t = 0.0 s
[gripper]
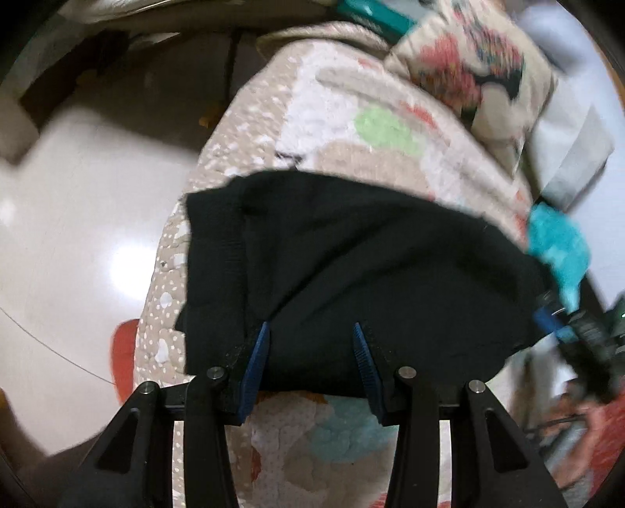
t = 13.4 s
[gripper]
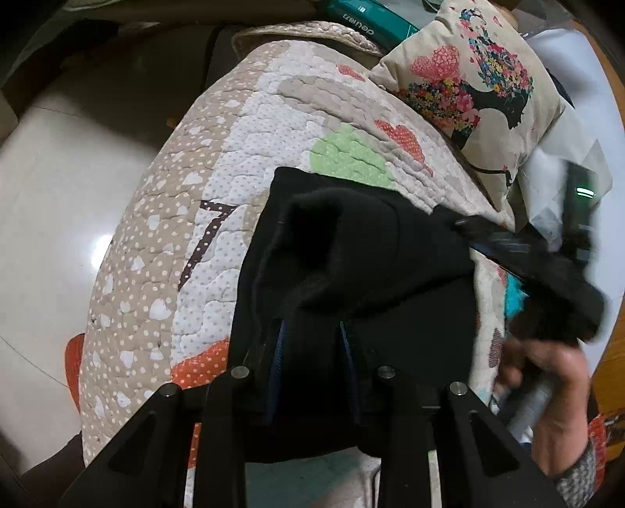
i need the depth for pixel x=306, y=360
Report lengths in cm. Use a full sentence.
In camera coordinates, pixel x=306, y=360 has a depth of 11.0 cm.
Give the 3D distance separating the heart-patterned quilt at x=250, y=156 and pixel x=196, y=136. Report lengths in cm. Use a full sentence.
Taking depth into account, the heart-patterned quilt at x=250, y=156 and pixel x=196, y=136 are 5.7 cm apart.
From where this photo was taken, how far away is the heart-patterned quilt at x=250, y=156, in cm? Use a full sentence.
In camera coordinates, the heart-patterned quilt at x=250, y=156 has a depth of 16.3 cm.
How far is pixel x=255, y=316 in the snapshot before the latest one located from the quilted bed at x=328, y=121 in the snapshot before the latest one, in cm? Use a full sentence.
The real-world distance between pixel x=255, y=316 in the snapshot before the latest one and the quilted bed at x=328, y=121 in the snapshot before the latest one is approximately 18.6 cm.
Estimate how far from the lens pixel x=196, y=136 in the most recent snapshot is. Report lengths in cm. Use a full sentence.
The z-distance from the camera to pixel x=196, y=136 in the most recent snapshot is 16.3 cm.
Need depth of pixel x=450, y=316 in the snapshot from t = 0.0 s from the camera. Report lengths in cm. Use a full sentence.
Pixel x=450, y=316 in the snapshot from t = 0.0 s is at a depth of 15.0 cm.
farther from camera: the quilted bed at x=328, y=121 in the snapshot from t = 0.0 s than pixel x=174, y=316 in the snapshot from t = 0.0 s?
yes
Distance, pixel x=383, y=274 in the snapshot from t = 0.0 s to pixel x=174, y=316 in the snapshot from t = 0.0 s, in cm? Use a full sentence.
Taking depth into account, pixel x=383, y=274 in the snapshot from t = 0.0 s and pixel x=174, y=316 in the snapshot from t = 0.0 s are 13.8 cm apart.
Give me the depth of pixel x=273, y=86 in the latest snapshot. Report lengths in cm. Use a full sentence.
Pixel x=273, y=86 in the latest snapshot is at a depth of 19.0 cm.
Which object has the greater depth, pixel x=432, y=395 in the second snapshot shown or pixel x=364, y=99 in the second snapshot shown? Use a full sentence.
Comparing how far pixel x=432, y=395 in the second snapshot shown and pixel x=364, y=99 in the second snapshot shown are from the camera, the farther is pixel x=364, y=99 in the second snapshot shown.
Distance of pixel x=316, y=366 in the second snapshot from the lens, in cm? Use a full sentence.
The camera sees pixel x=316, y=366 in the second snapshot at a depth of 11.1 cm.
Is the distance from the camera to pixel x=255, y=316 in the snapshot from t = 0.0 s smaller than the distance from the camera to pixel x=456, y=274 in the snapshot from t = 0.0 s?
yes
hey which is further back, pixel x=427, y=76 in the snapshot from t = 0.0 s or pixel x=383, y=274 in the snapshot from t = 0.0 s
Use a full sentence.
Between pixel x=427, y=76 in the snapshot from t = 0.0 s and pixel x=383, y=274 in the snapshot from t = 0.0 s, the object deeper in the scene is pixel x=427, y=76 in the snapshot from t = 0.0 s.
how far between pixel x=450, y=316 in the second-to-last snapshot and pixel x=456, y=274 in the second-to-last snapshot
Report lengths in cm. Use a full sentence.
The vector from pixel x=450, y=316 in the second-to-last snapshot to pixel x=456, y=274 in the second-to-last snapshot has a length of 3.3 cm.
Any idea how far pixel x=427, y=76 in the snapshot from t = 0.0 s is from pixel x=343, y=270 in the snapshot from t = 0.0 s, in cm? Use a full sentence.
The direct distance between pixel x=427, y=76 in the snapshot from t = 0.0 s and pixel x=343, y=270 in the snapshot from t = 0.0 s works out to 40.5 cm.
